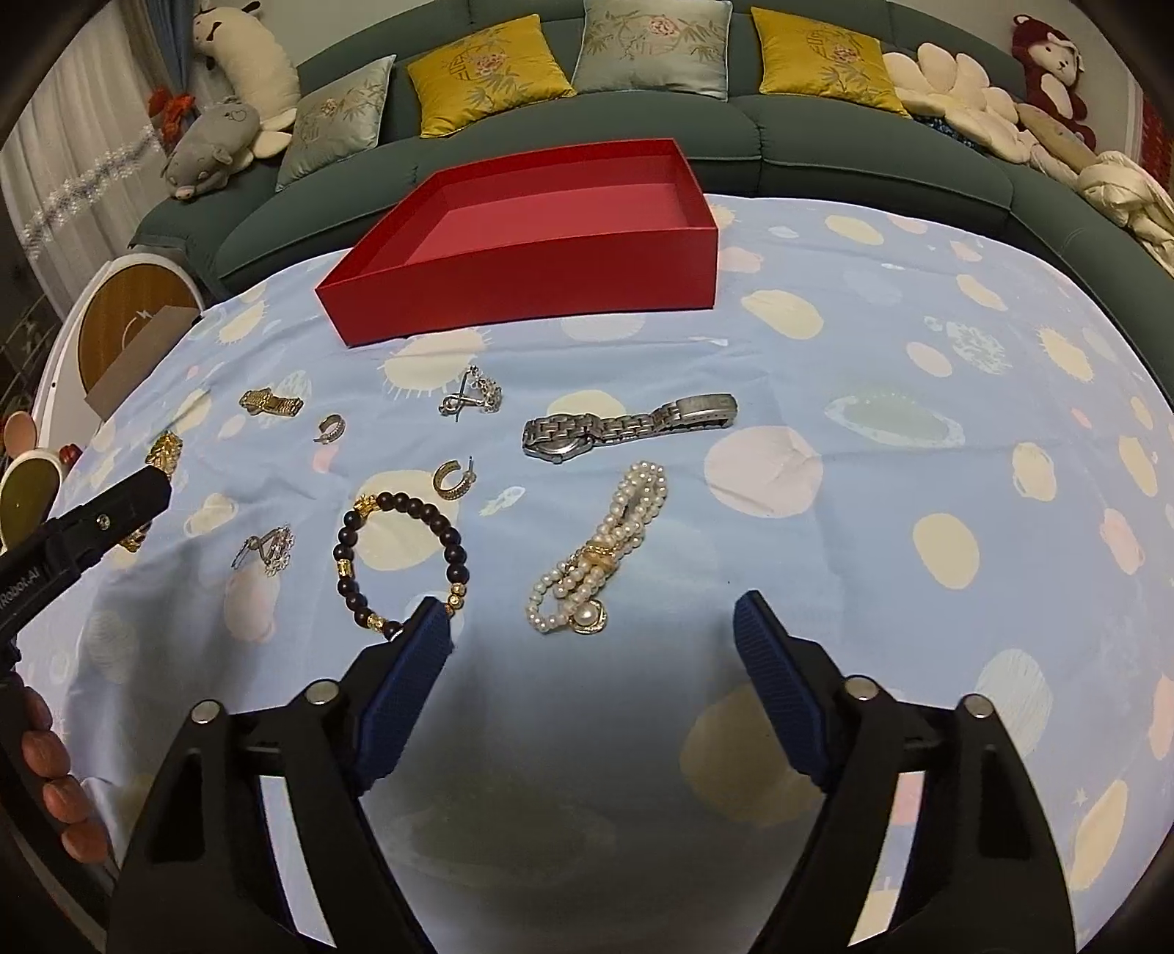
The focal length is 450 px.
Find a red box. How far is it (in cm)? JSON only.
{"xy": [529, 250], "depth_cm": 20.7}
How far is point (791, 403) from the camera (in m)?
0.18
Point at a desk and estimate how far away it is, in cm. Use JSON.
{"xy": [918, 353], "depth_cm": 19.2}
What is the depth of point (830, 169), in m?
0.63
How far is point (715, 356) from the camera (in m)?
0.20
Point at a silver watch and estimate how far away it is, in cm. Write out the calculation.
Location: (624, 426)
Opposite edges: (522, 446), (737, 403)
Apparent span = √((737 − 522)² + (446 − 403)²) = 219 px
Real span ≈ 9.2 cm
Distance from the camera = focal length × real span / apparent span = 450 × 9.2 / 219 = 18.9 cm
